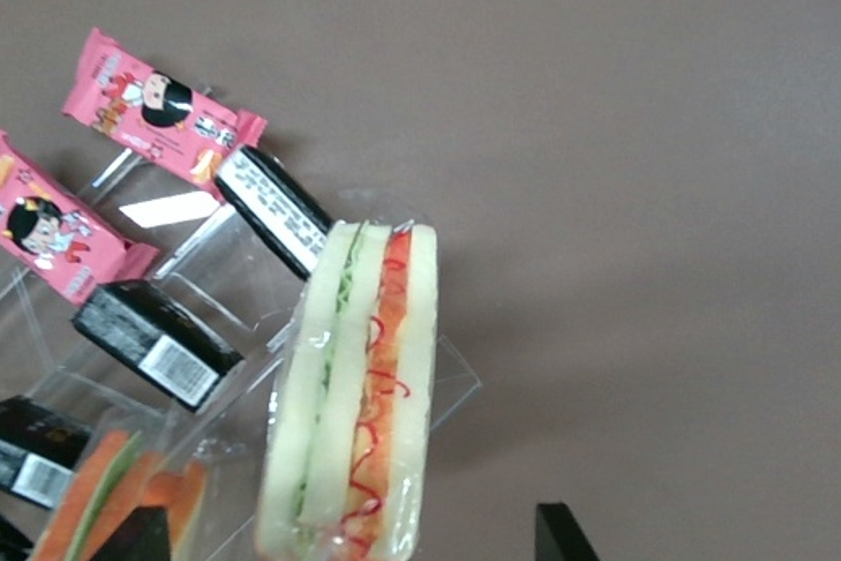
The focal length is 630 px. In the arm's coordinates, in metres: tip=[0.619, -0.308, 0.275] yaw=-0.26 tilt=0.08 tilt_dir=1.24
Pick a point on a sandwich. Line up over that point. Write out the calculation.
Sandwich: at (350, 393)
Going straight down, the gripper lands at: (368, 451)
Gap right in the image ≈ -0.006 m
Gap up in the image ≈ 0.016 m
Image right, in the arm's axes = (cos(yaw), sin(yaw)) = (cos(-0.26), sin(-0.26)) = (0.966, -0.257)
Image up, in the arm's axes = (-sin(yaw), cos(yaw)) = (0.257, 0.966)
Move = gap right × image right + gap up × image up = -0.006 × (0.966, -0.257) + 0.016 × (0.257, 0.966) = (-0.002, 0.017) m
Goal = tip + move = (0.619, -0.308) + (-0.002, 0.017) = (0.617, -0.291) m
Distance to move = √((-0.002)² + 0.017²) = 0.017 m
Lined up before moving (within 0.02 m)? 0.017 < 0.02, so yes
